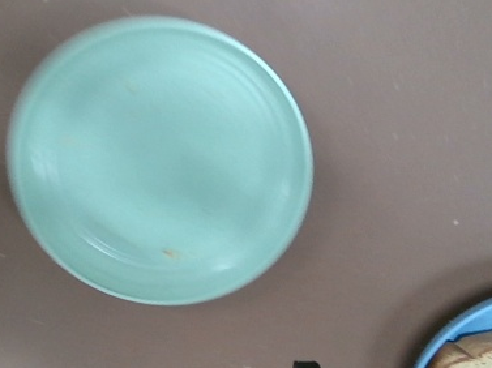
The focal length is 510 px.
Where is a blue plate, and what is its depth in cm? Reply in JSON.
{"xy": [159, 148], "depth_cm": 35.0}
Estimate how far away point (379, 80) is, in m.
0.328
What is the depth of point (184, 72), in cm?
33.0
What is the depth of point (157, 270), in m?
0.380
